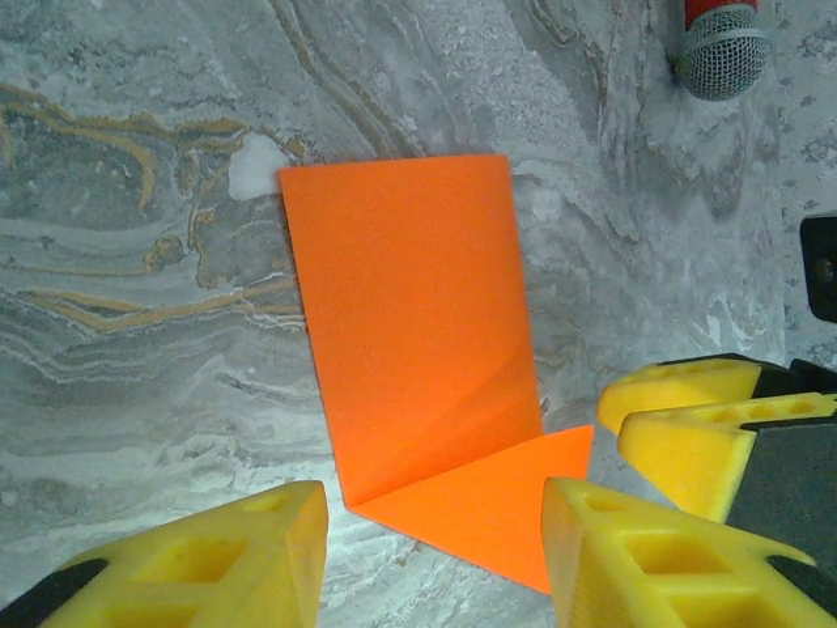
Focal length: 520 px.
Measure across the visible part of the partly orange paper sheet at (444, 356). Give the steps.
Physical span ≈ 15.5 cm
Opposite edges: (404, 160), (489, 569)
Span in pixels = √((489 − 404)² + (569 − 160)²) = 418 px
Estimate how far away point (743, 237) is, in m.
0.438
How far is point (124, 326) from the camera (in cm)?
11.2
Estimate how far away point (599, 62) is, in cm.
26.0
